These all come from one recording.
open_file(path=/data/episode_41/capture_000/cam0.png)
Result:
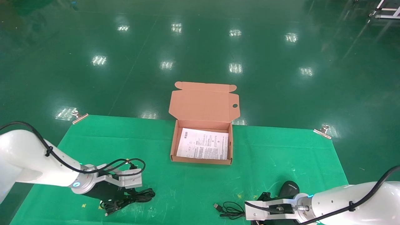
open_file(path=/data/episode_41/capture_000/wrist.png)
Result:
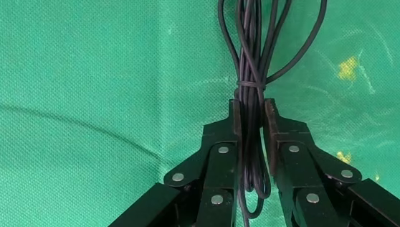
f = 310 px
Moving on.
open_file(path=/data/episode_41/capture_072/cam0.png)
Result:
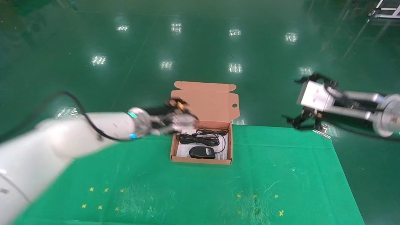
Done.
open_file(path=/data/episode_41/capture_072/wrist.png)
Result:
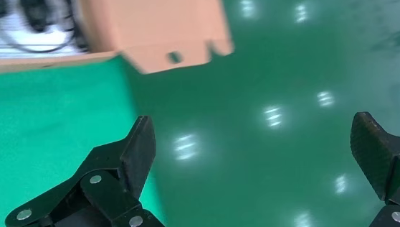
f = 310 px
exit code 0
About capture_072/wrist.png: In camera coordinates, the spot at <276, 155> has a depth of 785 millimeters.
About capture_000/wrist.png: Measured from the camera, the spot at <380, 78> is 183 millimeters away.
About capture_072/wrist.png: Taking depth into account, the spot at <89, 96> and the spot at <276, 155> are 483 millimeters apart.
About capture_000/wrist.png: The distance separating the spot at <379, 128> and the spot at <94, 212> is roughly 176 millimeters.
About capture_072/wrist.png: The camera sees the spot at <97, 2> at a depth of 478 millimeters.
